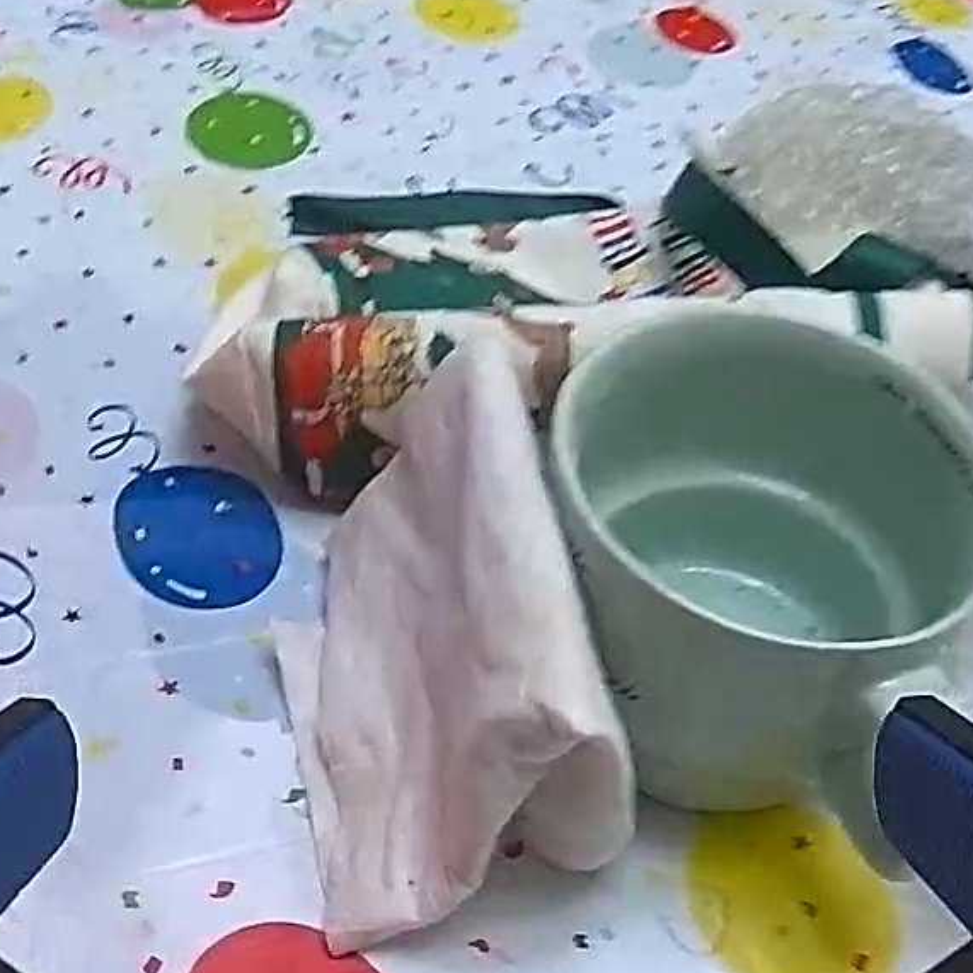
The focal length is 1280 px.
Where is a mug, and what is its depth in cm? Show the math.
Pixel: (779, 505)
Edge pixels: (676, 804), (829, 333)
Span in pixels = √((829 - 676)² + (804 - 333)²) = 495 px
True span ≈ 9.9 cm
Depth = focal length · true span / span in pixels = 1280 · 9.9 / 495 = 25.6 cm
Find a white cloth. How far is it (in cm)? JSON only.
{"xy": [449, 689], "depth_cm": 21.8}
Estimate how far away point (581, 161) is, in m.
0.423
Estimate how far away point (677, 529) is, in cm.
27.1
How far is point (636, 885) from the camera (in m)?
0.238
